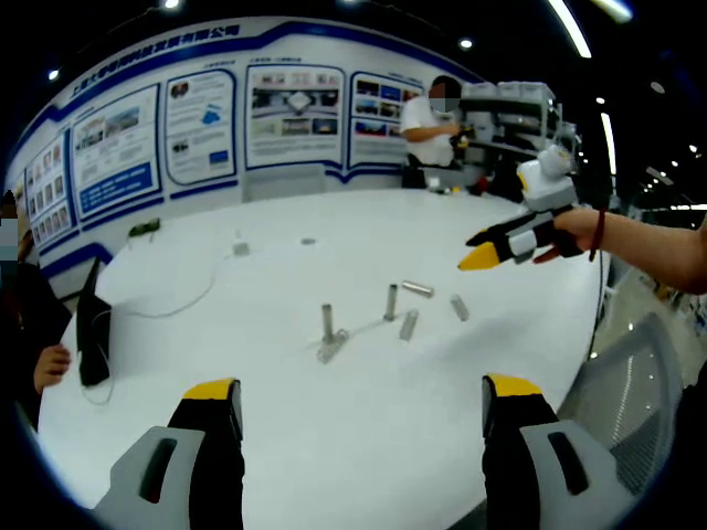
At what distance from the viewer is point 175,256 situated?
0.491 meters

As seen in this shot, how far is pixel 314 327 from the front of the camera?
32.1cm

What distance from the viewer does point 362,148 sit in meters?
2.238

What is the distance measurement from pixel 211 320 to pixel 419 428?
32.6 cm

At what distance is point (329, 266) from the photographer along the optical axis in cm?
47.3

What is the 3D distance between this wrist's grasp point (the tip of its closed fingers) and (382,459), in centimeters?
12.6

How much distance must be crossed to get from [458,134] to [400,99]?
4.097ft

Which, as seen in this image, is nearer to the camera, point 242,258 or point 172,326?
point 172,326

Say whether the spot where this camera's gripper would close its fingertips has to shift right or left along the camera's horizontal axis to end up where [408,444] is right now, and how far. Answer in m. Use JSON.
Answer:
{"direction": "right", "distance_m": 0.044}

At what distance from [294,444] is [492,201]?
162.6 cm

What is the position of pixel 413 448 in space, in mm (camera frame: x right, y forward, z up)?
(53, 172, -170)

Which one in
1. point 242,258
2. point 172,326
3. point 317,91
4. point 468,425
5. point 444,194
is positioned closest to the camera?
point 468,425

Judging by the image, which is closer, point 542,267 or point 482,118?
point 542,267

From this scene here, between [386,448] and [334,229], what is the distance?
583 millimetres

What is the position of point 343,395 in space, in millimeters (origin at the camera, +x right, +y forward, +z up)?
(-16, 228, -135)

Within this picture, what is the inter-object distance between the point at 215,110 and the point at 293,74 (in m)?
0.771

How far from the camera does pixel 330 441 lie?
18.0 cm

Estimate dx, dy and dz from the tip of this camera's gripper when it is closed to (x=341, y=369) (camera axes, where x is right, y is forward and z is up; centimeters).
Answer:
(-2.3, 14.5, -5.8)

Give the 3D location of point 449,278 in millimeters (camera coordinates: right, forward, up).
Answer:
(183, 449, -17)

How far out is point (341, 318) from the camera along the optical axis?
34.1cm

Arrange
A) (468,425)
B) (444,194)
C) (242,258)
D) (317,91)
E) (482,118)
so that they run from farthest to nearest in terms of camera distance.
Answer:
1. (482,118)
2. (317,91)
3. (444,194)
4. (242,258)
5. (468,425)

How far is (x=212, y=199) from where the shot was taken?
1793 mm

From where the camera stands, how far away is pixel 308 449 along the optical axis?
6.66 inches

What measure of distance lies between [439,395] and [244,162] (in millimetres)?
2213

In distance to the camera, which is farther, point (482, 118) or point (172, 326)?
point (482, 118)

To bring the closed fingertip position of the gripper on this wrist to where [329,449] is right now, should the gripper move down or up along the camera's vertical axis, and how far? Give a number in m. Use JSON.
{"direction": "down", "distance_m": 0.109}

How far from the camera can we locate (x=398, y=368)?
0.263m
